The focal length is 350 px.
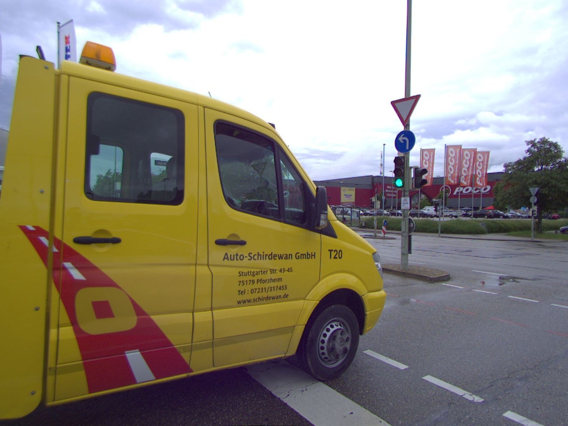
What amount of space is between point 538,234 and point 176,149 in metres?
41.6

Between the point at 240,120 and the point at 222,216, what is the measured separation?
740 mm

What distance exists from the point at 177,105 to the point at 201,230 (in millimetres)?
836

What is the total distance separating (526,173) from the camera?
1411 inches

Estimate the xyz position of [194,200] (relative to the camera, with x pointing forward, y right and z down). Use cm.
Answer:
(237, -61, -8)

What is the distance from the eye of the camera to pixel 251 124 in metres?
2.73

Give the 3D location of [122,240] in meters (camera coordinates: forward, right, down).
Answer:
(2.07, -0.98, 0.16)

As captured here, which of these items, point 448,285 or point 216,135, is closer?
point 216,135

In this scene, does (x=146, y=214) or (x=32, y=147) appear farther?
(x=146, y=214)

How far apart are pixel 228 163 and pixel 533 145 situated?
44796 millimetres

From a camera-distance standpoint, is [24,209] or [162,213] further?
[162,213]

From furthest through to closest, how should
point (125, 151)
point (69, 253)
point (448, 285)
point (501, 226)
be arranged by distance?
point (501, 226)
point (448, 285)
point (125, 151)
point (69, 253)

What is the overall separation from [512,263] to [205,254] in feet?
43.4

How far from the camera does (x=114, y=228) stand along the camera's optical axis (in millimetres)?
2042

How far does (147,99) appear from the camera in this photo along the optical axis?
2231 millimetres

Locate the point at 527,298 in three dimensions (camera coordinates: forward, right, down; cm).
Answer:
(714, 477, 162)

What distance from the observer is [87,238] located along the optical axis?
1964 millimetres

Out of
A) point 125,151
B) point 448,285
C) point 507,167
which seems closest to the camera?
point 125,151

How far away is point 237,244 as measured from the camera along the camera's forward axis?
255 cm

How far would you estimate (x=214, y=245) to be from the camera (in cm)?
244

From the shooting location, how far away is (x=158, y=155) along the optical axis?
219 centimetres

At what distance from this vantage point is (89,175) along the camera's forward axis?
1999 millimetres

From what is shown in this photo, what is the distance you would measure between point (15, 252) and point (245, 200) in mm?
1420
